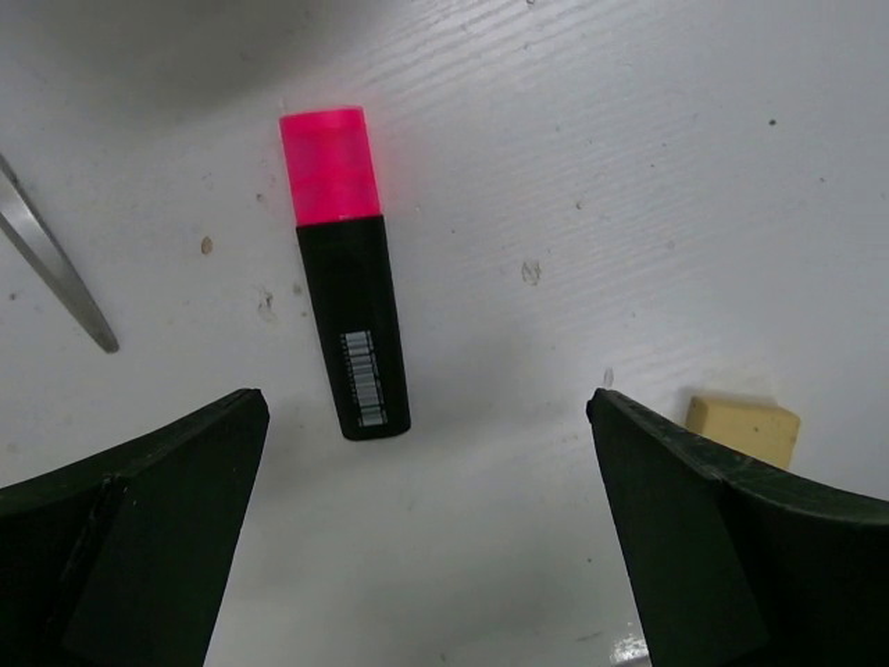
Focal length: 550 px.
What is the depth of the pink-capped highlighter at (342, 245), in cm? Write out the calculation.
Actual span ≈ 10.3 cm
Edge pixels: (322, 112), (373, 438)
Span in the image = sqrt((373 - 322)^2 + (438 - 112)^2) = 330 px
Depth = focal length * actual span / span in the image = 550 * 10.3 / 330 = 17.2 cm
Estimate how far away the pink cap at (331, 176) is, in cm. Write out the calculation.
Actual span ≈ 3.1 cm
Edge pixels: (319, 111), (339, 219)
Span in the image = sqrt((339 - 319)^2 + (219 - 111)^2) = 110 px
Depth = focal length * actual span / span in the image = 550 * 3.1 / 110 = 15.5 cm
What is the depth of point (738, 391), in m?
0.19
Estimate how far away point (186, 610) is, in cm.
10.6
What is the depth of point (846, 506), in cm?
6.9
